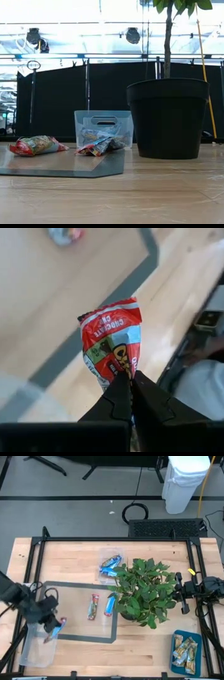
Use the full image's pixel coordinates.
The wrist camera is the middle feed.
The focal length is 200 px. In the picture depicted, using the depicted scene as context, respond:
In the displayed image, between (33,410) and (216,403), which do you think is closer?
(33,410)

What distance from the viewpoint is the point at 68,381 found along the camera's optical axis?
0.868 feet

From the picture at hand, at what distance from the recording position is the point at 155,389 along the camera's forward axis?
0.267 ft

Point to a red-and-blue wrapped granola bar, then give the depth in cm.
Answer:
[112,341], 10.5 cm

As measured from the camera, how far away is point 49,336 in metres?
0.24

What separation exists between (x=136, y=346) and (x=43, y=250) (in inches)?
7.02

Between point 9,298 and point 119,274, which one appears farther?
point 119,274

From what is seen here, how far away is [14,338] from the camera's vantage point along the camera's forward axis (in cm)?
21.5

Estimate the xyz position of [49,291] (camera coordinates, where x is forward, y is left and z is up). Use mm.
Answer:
(233, 73, 57)

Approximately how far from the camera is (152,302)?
0.35 m

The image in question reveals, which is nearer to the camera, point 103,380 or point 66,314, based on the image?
point 103,380

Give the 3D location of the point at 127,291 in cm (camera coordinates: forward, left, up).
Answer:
(30.9, -2.3, 7.4)

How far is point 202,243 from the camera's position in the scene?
427 millimetres

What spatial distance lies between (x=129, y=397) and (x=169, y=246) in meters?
0.35

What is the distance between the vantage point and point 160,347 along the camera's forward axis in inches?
15.05

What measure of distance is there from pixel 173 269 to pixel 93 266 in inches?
7.10

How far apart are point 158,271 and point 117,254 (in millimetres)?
96

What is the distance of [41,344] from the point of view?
9.26 inches
